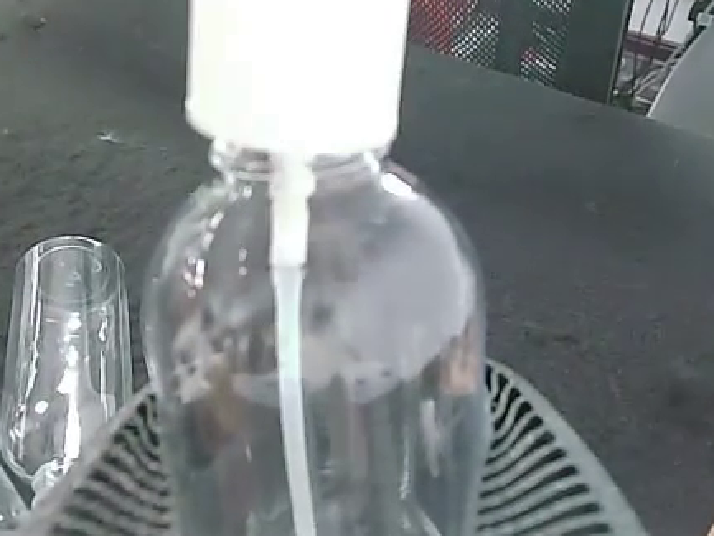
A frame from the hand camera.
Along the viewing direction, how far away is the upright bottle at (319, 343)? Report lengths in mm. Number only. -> 117
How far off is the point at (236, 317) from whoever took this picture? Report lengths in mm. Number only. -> 118
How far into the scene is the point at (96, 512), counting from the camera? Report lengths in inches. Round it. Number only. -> 4
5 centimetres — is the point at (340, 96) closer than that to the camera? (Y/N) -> N
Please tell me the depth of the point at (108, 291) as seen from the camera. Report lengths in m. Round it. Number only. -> 0.32
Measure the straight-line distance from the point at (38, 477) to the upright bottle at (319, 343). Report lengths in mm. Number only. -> 180
